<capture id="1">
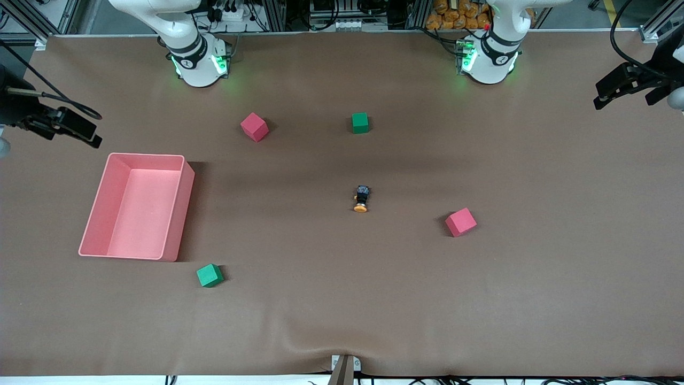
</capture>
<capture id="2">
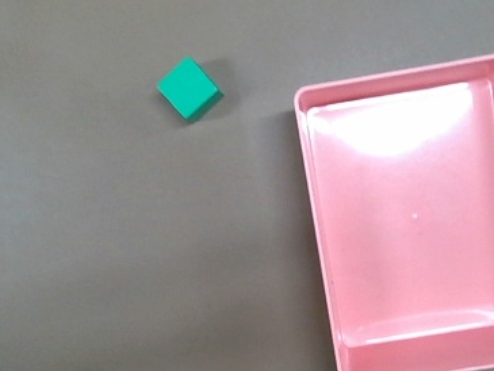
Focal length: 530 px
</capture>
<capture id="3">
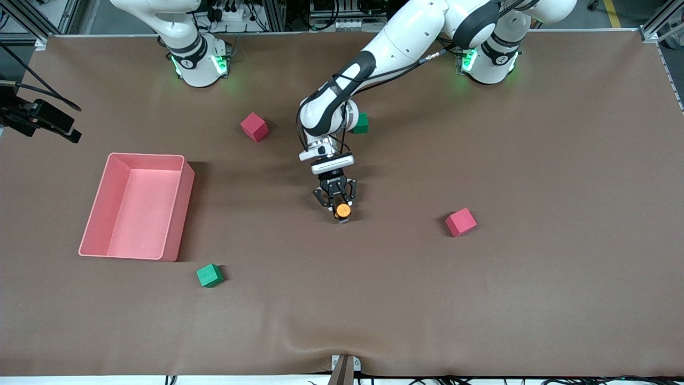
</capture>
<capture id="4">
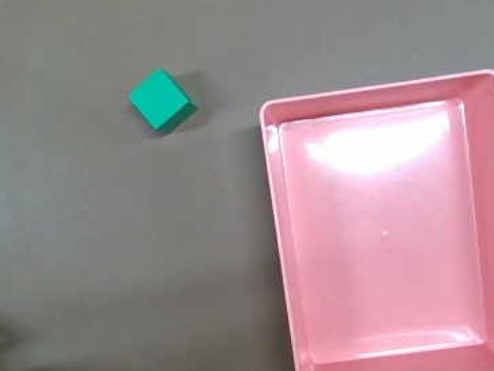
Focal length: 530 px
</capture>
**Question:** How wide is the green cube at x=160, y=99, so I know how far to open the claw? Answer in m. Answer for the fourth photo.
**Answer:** Approx. 0.06 m.

